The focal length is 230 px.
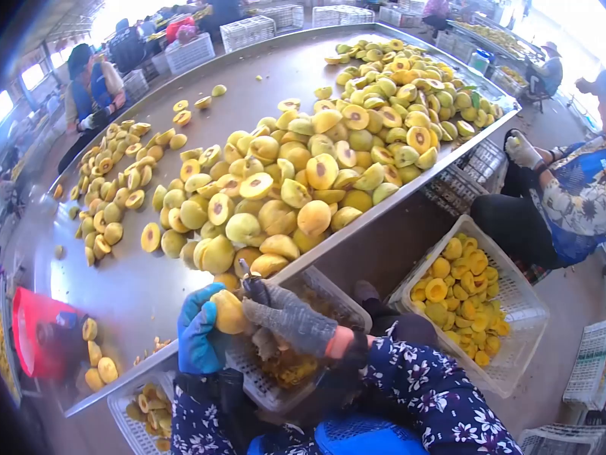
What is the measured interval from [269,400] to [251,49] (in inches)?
56.74

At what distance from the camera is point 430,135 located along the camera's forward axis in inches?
18.93

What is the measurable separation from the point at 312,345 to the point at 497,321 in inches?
32.61

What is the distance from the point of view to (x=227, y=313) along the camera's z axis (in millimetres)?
266

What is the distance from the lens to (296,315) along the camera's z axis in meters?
0.274

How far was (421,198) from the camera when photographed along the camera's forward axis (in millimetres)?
937

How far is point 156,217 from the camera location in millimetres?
519

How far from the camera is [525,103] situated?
1349 millimetres

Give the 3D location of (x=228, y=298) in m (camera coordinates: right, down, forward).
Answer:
(-0.095, 0.088, 0.274)

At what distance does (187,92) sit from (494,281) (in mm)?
1434

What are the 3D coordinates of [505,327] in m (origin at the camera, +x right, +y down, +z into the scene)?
(0.781, 0.392, 0.584)

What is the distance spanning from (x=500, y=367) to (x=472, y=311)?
30.0 centimetres

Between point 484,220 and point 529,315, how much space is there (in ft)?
1.456

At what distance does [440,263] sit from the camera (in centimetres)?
57.4

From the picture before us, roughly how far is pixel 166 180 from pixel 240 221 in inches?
14.65

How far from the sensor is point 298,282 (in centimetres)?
79.6

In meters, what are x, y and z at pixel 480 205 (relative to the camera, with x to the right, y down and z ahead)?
(0.546, -0.073, 0.567)

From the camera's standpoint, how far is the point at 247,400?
42.0 cm
